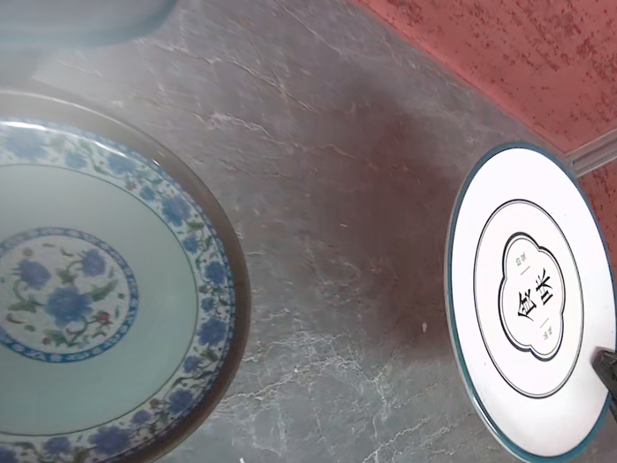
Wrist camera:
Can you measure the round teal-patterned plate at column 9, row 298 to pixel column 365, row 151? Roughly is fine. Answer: 10 inches.
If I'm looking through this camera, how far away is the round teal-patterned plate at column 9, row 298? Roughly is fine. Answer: 8 inches.
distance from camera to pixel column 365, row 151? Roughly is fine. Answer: 15 inches.
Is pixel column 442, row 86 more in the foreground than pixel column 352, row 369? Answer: No.
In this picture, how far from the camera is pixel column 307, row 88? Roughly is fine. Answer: 14 inches.
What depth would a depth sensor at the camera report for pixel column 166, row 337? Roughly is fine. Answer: 9 inches.
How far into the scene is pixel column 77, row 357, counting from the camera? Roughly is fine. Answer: 8 inches.
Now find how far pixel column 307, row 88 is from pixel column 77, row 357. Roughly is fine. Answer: 9 inches.
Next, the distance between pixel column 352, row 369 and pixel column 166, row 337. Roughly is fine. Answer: 4 inches.
